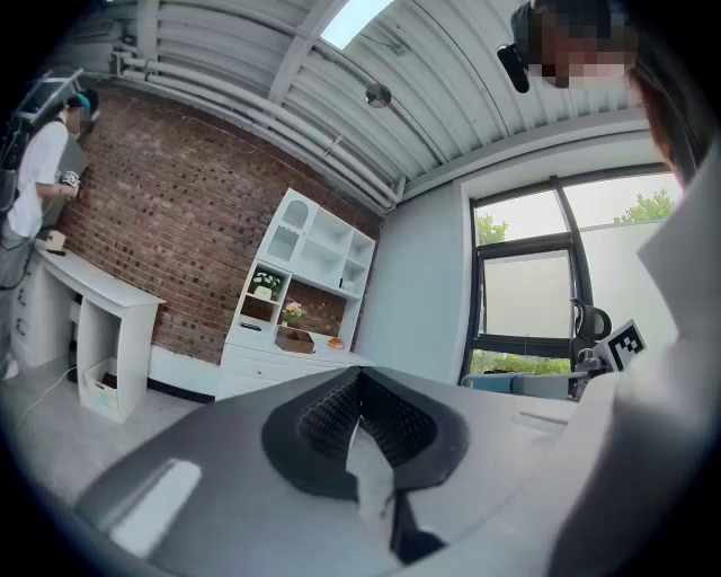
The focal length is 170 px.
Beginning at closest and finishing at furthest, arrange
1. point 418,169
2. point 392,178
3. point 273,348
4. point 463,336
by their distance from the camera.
1. point 273,348
2. point 463,336
3. point 418,169
4. point 392,178

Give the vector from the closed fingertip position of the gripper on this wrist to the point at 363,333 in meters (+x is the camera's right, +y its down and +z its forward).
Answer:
(0.033, 0.520, 1.838)

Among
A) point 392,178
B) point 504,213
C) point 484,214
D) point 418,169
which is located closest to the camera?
point 504,213

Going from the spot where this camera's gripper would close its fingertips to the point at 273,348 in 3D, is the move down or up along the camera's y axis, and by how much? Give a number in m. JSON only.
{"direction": "down", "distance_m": 0.310}

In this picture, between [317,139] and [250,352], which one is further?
[317,139]

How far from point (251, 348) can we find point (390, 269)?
161.8cm

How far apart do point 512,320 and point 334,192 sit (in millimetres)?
2280

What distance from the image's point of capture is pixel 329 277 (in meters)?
1.648

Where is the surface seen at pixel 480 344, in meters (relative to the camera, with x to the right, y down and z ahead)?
(1.025, 0.512, 1.225)

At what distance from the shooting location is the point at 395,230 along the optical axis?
2.169m

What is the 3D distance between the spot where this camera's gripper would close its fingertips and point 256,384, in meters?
0.972

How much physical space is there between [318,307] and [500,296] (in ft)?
5.770

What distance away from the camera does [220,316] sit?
1.155 metres

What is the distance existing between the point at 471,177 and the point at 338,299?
2.015 meters

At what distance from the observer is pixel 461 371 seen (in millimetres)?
1216

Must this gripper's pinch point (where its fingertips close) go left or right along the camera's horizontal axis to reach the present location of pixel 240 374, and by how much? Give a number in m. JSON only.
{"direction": "left", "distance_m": 0.616}

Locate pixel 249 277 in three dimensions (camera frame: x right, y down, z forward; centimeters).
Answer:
(-77.3, -4.5, 107.2)

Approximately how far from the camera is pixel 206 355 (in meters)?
1.047

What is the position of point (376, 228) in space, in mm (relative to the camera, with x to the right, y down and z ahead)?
(240, -791, 2322)

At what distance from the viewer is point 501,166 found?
123.3 cm

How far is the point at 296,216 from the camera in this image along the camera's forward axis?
1.291 m

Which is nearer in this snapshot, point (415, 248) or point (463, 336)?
point (463, 336)

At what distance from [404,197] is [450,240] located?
0.993m

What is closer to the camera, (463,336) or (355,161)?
(463,336)

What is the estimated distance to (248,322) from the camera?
1.211 metres

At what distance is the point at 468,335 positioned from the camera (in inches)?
50.72

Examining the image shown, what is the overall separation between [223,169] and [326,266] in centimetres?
139.2
